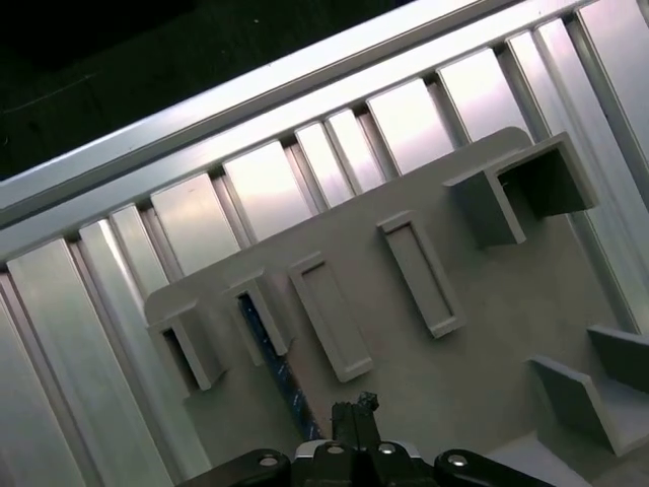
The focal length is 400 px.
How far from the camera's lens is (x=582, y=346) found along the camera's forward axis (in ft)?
0.645

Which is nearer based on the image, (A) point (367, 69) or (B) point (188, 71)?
(A) point (367, 69)

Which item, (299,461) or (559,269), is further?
(559,269)

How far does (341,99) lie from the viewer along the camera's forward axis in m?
0.203

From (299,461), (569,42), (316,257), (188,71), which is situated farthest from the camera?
(188,71)

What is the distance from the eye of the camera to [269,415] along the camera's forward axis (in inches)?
7.67

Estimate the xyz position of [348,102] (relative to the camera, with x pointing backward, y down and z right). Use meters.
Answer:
(-0.203, -0.074, 0.013)

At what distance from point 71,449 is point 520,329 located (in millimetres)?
230

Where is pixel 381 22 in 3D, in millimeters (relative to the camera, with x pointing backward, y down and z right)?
(-202, -115, 30)

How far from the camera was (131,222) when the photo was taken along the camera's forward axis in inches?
7.87

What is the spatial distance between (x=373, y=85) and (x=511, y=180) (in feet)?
0.272

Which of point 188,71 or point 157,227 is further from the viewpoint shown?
point 188,71

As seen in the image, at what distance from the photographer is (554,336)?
0.197m

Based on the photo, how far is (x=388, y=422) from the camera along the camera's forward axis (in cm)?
19.5

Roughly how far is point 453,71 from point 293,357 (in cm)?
16.5

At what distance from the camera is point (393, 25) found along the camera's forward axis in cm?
20.2

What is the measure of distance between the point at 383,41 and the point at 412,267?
11.5 centimetres

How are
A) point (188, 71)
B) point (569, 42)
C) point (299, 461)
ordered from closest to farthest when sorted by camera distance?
point (299, 461) → point (569, 42) → point (188, 71)

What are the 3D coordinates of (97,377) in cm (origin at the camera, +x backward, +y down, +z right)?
(-19.8, 6.4, -11.2)

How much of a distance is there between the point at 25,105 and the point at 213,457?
44.01 inches

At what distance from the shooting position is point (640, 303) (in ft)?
0.670

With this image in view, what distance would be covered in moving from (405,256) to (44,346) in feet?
0.601

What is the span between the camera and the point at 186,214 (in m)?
0.200
